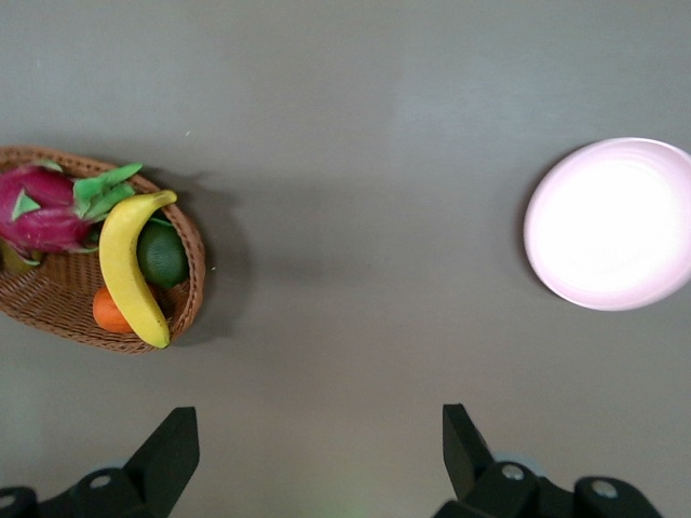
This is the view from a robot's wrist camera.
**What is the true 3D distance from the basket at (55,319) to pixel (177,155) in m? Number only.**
0.287

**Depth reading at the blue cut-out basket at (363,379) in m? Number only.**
Not in the image.

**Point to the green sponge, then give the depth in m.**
Not in view.

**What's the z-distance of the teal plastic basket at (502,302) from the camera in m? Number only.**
No teal plastic basket visible.

